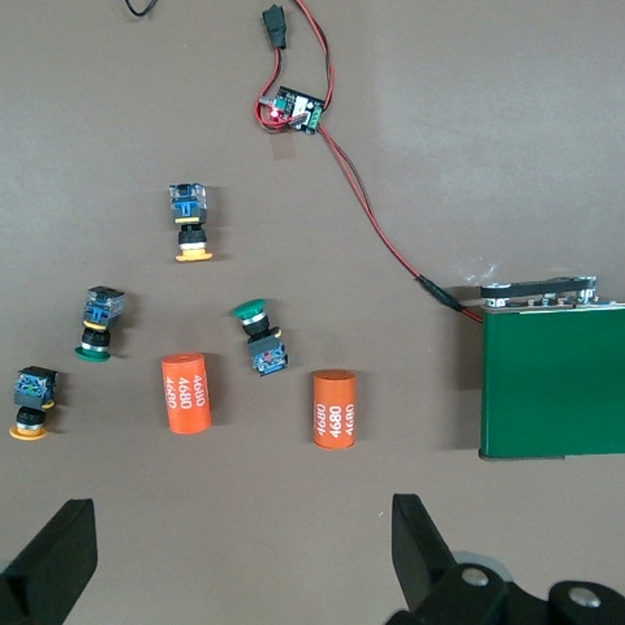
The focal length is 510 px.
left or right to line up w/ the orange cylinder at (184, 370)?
left
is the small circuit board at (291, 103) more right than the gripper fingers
Yes.
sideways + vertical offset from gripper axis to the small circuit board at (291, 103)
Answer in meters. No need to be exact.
right 0.02, then up 0.25
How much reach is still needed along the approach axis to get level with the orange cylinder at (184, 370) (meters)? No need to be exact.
0.37
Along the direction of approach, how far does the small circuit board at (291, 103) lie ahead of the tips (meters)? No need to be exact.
0.37
